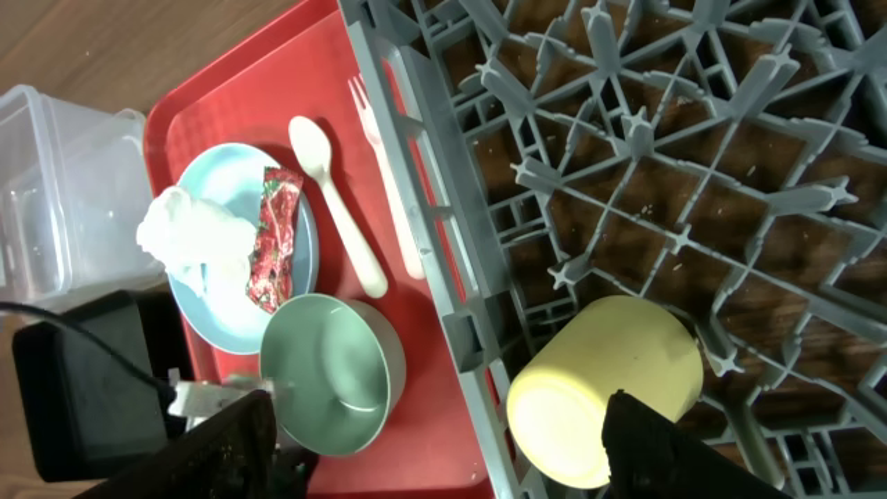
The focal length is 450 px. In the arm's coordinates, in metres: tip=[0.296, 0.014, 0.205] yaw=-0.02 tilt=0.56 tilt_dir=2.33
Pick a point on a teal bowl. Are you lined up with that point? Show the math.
Teal bowl: pixel (326, 374)
Where the gripper would land: (571, 293)
Error right in the image ≈ -0.199 m
Error up in the image ≈ -0.083 m
Image right, in the arm's axes = (cos(yaw), sin(yaw)) = (cos(-0.02), sin(-0.02)) = (1.000, -0.020)
Image up, in the arm's axes = (-sin(yaw), cos(yaw)) = (0.020, 1.000)
Move = error right × image right + error up × image up = -0.199 × (1.000, -0.020) + (-0.083) × (0.020, 1.000) = (-0.201, -0.079) m
Target = tip + move = (0.296, 0.014) + (-0.201, -0.079) = (0.095, -0.065) m
Distance to move = √((-0.201)² + (-0.079)²) = 0.216 m
Lined up (within 0.02 m)? 0.216 ≥ 0.02, so no
